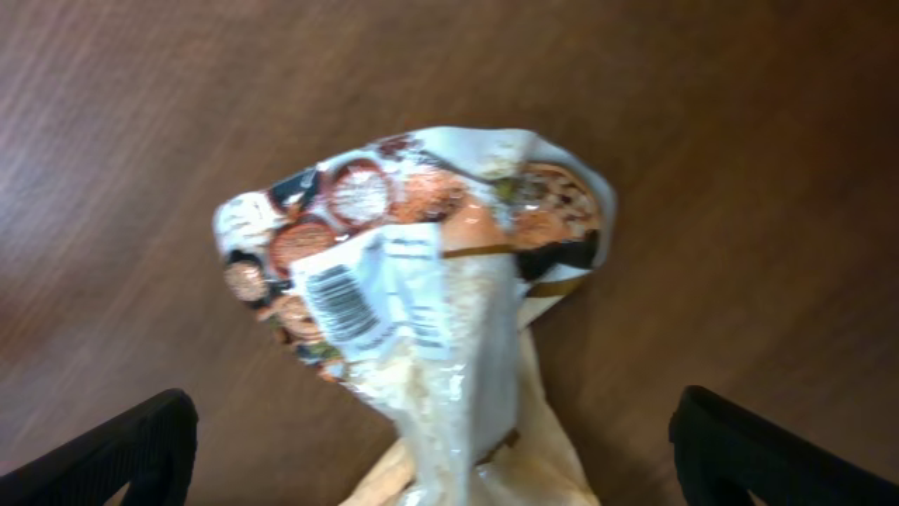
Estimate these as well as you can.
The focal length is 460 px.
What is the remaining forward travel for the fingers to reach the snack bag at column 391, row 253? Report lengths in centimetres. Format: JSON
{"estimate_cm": 5}
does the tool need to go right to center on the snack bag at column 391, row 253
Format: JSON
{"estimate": false}
